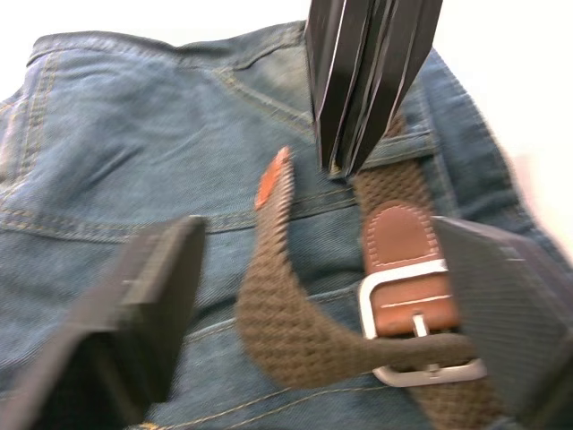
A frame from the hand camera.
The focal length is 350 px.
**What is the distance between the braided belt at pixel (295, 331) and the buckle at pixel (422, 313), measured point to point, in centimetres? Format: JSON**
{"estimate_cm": 5}

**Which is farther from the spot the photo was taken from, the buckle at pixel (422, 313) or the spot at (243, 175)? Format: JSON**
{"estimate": "spot at (243, 175)"}

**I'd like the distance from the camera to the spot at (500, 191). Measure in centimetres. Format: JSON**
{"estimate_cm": 16}

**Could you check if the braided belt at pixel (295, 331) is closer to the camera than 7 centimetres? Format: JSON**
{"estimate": false}

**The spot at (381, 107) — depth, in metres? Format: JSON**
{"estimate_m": 0.10}

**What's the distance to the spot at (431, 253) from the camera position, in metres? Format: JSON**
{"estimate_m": 0.15}

